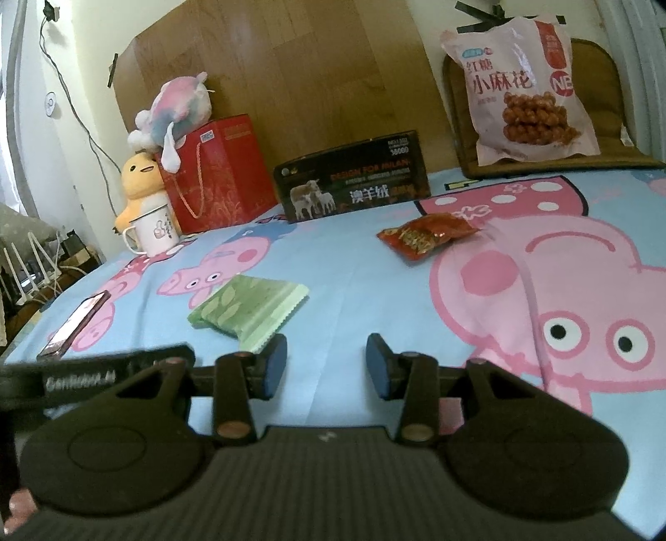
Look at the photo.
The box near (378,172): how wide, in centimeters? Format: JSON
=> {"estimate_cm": 8.5}
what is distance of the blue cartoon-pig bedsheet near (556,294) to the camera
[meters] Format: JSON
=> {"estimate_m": 0.149}
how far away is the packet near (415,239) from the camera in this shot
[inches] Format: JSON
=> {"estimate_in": 9.7}
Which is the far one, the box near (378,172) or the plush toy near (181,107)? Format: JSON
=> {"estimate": "plush toy"}
